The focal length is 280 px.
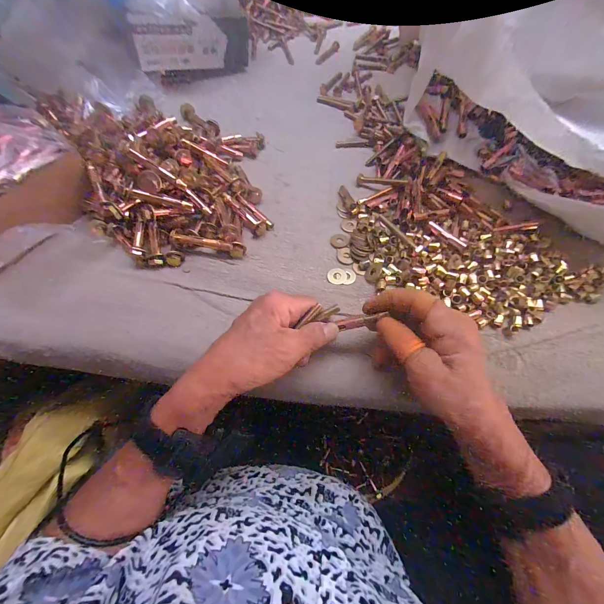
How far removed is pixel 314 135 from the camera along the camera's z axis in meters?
0.406

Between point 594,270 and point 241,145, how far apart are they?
1.432ft

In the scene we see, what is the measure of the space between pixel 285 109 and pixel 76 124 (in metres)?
0.269

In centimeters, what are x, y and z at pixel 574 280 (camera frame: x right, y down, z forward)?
(28.7, -2.3, 29.3)

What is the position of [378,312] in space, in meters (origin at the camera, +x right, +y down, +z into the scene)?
(0.063, 0.008, 0.229)

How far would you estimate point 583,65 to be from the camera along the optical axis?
0.268 meters

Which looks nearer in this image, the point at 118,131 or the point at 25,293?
the point at 25,293

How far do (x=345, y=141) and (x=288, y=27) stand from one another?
0.300 m

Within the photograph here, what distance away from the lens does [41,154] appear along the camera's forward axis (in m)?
0.279

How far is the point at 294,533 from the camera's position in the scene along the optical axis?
0.737 feet

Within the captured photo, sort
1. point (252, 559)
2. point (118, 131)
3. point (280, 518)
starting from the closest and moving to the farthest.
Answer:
point (252, 559) → point (280, 518) → point (118, 131)

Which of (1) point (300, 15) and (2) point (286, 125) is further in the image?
(1) point (300, 15)

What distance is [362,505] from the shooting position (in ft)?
0.914

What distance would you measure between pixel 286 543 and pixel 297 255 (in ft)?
0.841

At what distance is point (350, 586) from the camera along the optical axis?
0.647 ft

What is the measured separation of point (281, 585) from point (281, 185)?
378 millimetres

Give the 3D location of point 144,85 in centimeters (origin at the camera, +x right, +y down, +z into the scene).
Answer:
(-21.7, -30.0, 39.7)

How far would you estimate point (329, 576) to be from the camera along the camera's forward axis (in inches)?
7.88

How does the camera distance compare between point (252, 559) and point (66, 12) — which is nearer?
point (252, 559)

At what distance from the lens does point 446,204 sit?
332 mm

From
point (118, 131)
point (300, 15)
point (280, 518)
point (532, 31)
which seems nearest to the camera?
point (280, 518)

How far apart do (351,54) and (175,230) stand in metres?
0.452

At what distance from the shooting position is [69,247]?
0.294 m
